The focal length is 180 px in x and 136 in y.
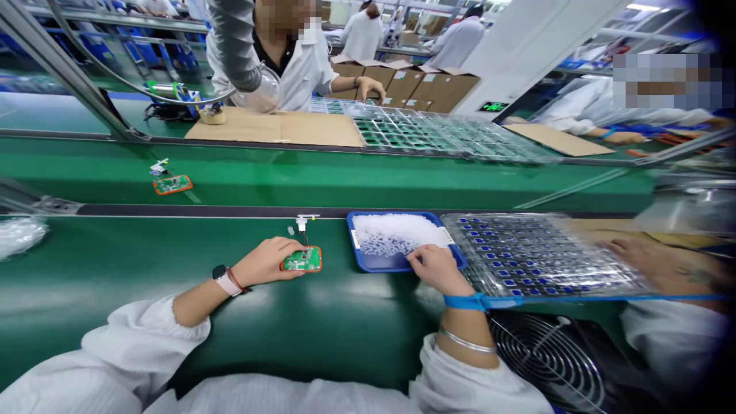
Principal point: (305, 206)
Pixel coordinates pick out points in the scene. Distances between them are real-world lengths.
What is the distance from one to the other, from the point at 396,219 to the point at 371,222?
6.2cm

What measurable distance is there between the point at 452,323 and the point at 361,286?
136mm

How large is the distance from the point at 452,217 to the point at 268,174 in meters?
0.73

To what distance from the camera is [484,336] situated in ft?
0.78

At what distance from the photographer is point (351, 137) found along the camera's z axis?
26.26 inches

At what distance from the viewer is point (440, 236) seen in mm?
400

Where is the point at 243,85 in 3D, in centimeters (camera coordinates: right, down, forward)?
(-15.5, -40.3, 45.0)

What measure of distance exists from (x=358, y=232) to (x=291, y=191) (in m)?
0.62

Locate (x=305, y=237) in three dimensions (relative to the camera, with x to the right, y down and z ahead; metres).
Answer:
(0.001, 0.086, 0.380)

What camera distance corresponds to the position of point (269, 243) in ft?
1.08

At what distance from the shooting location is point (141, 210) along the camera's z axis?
1.583 ft

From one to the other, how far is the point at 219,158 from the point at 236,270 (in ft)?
2.14

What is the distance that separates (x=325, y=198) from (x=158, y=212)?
75.4 cm

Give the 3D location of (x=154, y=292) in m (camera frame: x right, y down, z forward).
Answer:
(-0.431, 0.326, 0.511)

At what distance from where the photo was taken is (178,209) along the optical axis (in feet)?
1.61

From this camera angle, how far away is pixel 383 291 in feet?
1.12

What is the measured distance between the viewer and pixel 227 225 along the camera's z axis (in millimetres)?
483

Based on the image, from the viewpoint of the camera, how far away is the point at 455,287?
0.27 m
